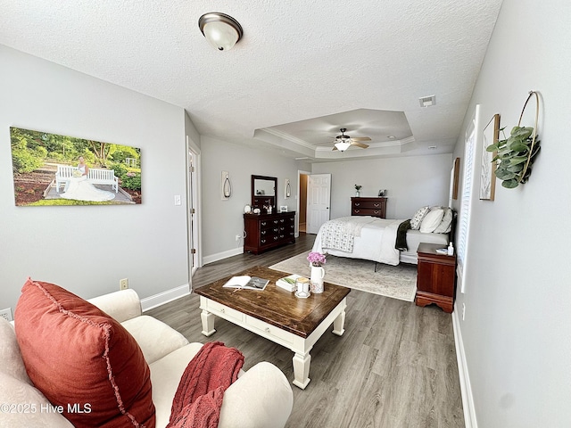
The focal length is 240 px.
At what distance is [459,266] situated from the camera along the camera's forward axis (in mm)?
2385

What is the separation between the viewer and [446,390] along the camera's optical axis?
1616mm

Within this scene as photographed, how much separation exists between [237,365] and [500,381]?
1076mm

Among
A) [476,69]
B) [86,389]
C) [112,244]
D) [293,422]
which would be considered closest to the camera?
[86,389]

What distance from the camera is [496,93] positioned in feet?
4.58

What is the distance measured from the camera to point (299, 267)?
4.26 m

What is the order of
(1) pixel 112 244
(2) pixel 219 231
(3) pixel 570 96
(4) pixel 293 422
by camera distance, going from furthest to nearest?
(2) pixel 219 231 > (1) pixel 112 244 > (4) pixel 293 422 > (3) pixel 570 96

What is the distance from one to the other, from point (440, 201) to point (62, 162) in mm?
6961

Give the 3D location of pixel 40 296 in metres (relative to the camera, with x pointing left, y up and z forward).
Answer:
(0.92, -0.31, 0.89)

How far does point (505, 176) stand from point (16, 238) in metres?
3.10

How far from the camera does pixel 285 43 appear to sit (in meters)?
1.70

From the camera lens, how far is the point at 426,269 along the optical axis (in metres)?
2.74

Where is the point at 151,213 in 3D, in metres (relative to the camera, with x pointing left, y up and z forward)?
(1.52, 0.01, 2.69)

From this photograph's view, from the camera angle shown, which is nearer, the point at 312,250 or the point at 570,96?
the point at 570,96

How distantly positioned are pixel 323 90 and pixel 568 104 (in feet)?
6.90

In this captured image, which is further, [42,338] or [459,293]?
[459,293]

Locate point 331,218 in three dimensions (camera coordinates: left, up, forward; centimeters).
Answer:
(-145, -13, 749)

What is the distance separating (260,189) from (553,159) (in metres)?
5.19

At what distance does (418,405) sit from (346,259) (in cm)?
326

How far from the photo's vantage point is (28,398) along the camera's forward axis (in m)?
0.59

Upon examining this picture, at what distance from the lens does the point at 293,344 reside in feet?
5.35

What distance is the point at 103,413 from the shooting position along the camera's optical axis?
745 millimetres
